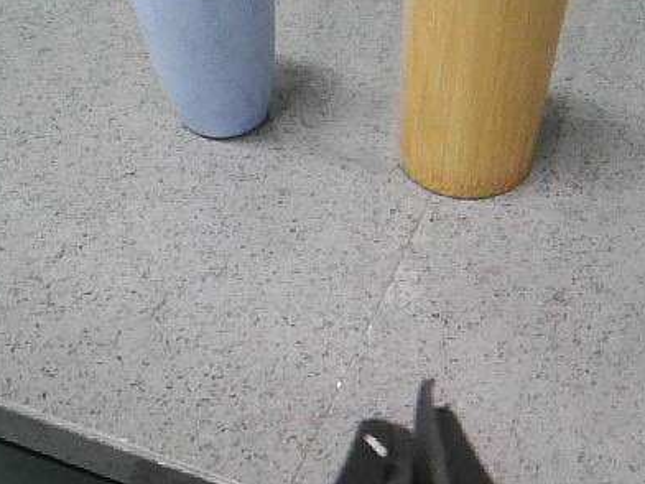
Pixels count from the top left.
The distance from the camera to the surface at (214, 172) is 476 millimeters.
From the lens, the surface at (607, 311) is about 395 millimeters away.
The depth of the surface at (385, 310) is 401 millimeters.
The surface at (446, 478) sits 91 millimeters from the camera.
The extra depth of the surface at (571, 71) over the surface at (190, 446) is 178 millimeters.
